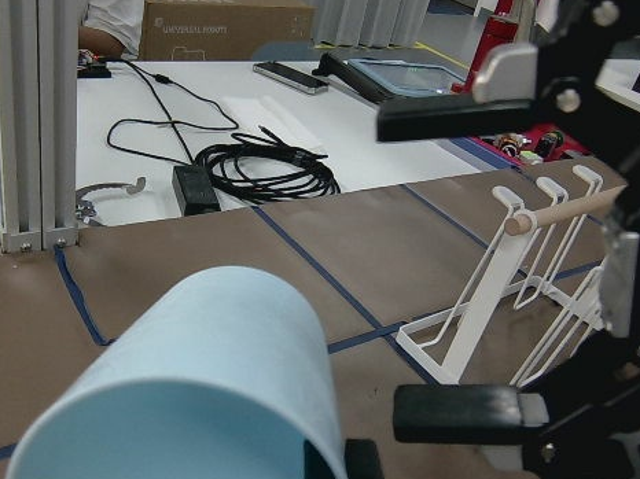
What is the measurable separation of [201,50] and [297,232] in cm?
248.8

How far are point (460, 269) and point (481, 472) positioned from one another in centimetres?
28.6

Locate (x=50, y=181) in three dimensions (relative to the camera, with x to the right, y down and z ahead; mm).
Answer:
(-235, -50, 548)

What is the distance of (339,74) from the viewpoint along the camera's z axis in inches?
56.74

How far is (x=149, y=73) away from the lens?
124.6 centimetres

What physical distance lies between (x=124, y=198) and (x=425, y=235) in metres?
0.398

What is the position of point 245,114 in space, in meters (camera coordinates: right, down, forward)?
(-0.138, -0.230, 1.173)

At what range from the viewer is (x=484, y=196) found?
35.91 inches

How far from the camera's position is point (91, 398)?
0.549 feet

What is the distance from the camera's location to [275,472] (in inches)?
7.26

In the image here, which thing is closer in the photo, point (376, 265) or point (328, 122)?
point (376, 265)

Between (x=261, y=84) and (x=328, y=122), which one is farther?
(x=261, y=84)

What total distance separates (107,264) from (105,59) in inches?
31.12

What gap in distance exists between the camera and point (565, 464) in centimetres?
19.4

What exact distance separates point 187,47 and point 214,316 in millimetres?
2974

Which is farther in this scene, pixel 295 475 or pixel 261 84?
pixel 261 84

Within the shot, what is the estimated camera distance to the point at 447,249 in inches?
30.05

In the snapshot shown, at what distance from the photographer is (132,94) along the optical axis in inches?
45.29

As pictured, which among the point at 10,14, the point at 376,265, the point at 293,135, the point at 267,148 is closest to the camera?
the point at 10,14

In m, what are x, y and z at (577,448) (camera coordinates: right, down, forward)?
(0.077, 0.062, 0.192)

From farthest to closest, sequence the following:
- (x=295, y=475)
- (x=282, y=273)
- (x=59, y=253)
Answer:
(x=282, y=273) → (x=59, y=253) → (x=295, y=475)

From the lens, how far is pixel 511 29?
128.1 centimetres

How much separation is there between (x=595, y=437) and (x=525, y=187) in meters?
0.831
